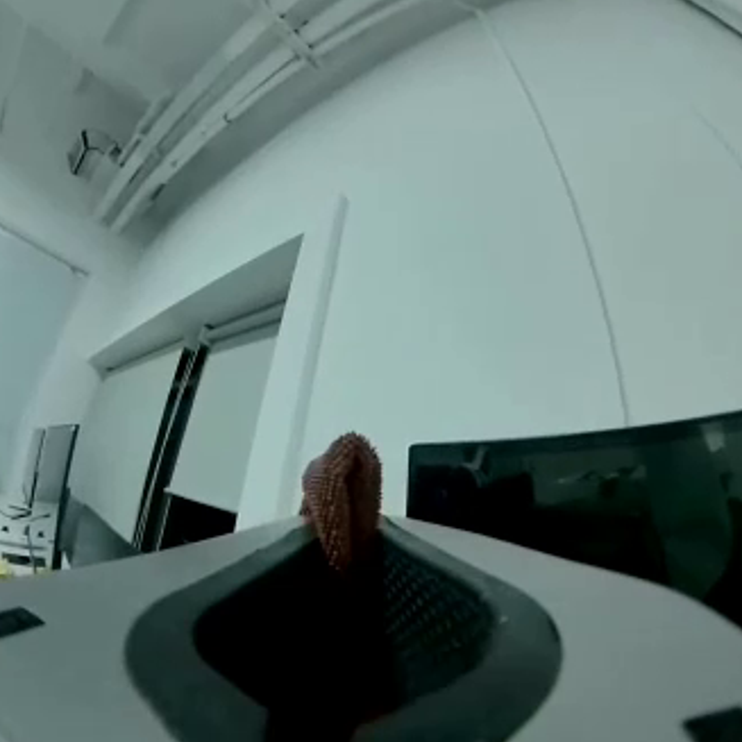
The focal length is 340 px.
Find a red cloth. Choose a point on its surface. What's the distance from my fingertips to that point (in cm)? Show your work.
Where the fingertips would meet: pixel (339, 508), depth ~ 10.7 cm
Red cloth: pixel (341, 500), depth ~ 8.9 cm
Forward = object depth - fingertip depth = 8.9 - 10.7 = -1.8 cm
Right of the fingertips ~ 0.2 cm
Down from the fingertips ~ -1.1 cm
Total distance = sqrt(forward**2 + right**2 + down**2) = sqrt((-1.8)**2 + 0.2**2 + (-1.1)**2) = 2.1 cm
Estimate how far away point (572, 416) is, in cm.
34.2
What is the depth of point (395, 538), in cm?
8.9
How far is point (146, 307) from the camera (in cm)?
151.0
